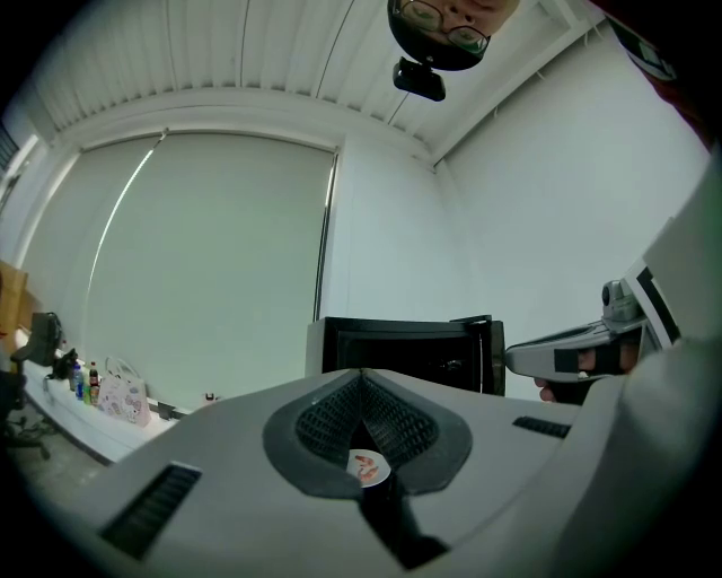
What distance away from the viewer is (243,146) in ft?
3.345

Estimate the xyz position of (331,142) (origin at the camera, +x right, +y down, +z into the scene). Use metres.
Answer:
(-0.255, -1.306, 1.284)

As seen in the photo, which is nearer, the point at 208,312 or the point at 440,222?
the point at 208,312

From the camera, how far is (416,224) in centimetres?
122.0

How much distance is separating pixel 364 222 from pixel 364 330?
2.881 feet

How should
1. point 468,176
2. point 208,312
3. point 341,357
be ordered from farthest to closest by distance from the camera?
point 468,176, point 208,312, point 341,357

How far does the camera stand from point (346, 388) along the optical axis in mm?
92

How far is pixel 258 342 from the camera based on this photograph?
0.887 meters

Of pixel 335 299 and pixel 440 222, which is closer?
pixel 335 299

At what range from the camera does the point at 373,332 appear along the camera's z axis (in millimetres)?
276

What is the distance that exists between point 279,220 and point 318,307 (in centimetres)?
65.0

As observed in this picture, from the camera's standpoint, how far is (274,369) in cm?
89.1

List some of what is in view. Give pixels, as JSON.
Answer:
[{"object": "plate", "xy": [366, 466]}, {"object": "fridge", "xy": [406, 352]}]

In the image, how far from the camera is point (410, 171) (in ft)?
4.585

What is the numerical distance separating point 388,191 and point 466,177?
838 millimetres

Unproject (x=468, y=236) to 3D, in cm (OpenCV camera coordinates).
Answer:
(91.1, -40.2, 124.3)

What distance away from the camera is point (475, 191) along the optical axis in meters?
1.198

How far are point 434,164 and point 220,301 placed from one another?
2282 mm
